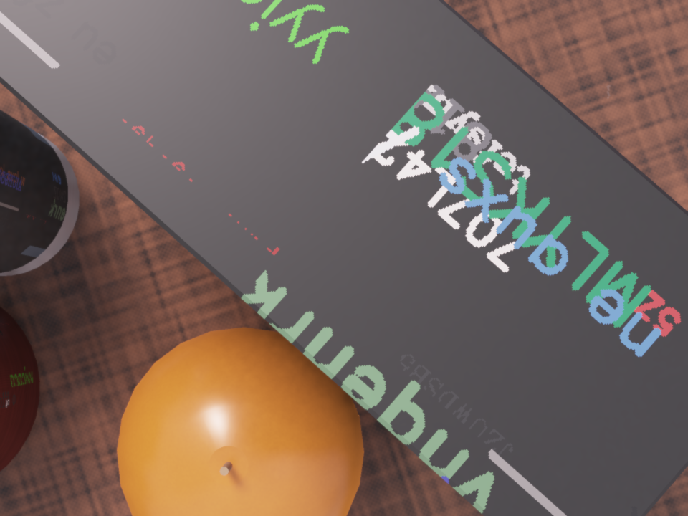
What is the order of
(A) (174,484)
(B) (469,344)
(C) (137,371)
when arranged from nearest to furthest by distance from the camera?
(B) (469,344) < (A) (174,484) < (C) (137,371)

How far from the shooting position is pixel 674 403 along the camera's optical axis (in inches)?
5.95

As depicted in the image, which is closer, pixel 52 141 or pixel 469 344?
pixel 469 344

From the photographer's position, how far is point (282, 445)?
0.291m

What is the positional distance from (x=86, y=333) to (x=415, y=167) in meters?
0.243

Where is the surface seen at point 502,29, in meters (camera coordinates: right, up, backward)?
(0.061, 0.088, -0.374)

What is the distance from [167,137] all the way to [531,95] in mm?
59

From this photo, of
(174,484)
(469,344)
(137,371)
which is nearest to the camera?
(469,344)

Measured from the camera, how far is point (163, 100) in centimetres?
15.5

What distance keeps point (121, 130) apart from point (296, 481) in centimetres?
16.5

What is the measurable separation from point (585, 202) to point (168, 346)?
24.1 cm

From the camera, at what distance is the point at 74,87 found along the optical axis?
15.5 centimetres

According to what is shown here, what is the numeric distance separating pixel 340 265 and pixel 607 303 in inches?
1.68

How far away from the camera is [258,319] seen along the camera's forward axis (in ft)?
1.202

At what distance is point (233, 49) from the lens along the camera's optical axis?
0.509 ft

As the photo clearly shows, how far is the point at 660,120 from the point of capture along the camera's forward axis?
371 mm

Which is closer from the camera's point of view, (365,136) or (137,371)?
(365,136)

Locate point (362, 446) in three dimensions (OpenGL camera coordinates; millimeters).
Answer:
(6, -62, -319)

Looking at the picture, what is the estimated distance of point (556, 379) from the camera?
15.2 cm

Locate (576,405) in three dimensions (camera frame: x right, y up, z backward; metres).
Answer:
(0.036, -0.023, -0.151)

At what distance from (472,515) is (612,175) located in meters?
0.235

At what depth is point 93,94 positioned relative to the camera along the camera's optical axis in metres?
0.155
